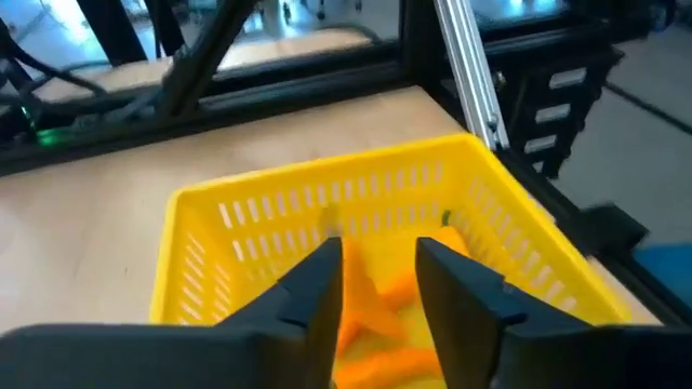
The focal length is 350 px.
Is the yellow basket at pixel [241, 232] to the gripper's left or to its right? For the yellow basket at pixel [241, 232], it's left.
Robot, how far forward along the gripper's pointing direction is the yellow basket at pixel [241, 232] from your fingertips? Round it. The yellow basket at pixel [241, 232]: 7 cm.
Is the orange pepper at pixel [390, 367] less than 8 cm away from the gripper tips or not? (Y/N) Y
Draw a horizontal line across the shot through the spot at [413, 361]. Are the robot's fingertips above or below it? In the shot, the robot's fingertips are above the spot at [413, 361].
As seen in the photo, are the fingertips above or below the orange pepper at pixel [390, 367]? The fingertips appear above the orange pepper at pixel [390, 367] in the photo.
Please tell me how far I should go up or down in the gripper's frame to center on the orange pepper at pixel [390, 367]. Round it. You'd move 6 cm down.
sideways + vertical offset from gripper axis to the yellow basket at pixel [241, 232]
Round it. It's 7 cm left and 2 cm down.
